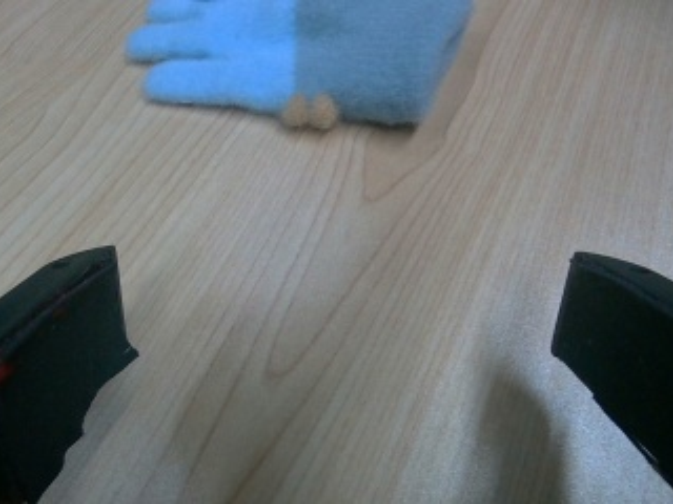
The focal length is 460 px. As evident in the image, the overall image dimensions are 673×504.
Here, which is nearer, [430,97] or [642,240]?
[642,240]

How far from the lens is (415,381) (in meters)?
0.111

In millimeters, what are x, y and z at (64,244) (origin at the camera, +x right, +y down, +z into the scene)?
(-84, -2, 134)

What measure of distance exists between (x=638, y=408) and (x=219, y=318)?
9.1 cm

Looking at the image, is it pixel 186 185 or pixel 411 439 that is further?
pixel 186 185

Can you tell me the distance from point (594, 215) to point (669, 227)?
19mm

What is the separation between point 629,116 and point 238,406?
0.489ft

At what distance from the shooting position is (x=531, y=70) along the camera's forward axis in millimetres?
167

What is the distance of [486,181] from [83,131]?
0.142 m

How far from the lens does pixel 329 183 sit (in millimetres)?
143

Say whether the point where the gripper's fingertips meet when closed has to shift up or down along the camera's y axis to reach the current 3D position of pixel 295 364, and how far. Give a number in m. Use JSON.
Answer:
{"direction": "down", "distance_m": 0.020}

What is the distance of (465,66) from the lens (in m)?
0.170

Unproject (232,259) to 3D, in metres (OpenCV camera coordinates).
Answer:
(-0.030, 0.002, 0.130)

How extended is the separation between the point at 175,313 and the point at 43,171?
0.080 metres

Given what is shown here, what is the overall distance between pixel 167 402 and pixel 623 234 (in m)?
0.128

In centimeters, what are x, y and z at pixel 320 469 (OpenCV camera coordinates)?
(-0.4, 4.8, 10.1)

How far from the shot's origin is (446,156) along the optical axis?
5.81 inches

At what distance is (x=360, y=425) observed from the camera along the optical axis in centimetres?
10.5

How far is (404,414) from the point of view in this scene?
0.107m

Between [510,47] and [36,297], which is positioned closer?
[36,297]

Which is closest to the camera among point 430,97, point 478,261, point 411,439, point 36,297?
point 36,297

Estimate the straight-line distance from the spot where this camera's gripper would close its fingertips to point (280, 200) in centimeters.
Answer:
3.9

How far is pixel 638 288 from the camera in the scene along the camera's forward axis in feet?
0.248

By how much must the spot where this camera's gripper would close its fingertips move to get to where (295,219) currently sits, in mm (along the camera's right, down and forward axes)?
(-12, -17, 22)

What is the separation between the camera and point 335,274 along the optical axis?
12.6cm

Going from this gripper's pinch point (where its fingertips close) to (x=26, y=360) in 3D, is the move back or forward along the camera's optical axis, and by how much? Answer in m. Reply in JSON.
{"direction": "back", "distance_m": 0.056}

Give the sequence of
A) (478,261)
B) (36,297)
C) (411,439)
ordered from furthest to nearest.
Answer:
(478,261)
(411,439)
(36,297)
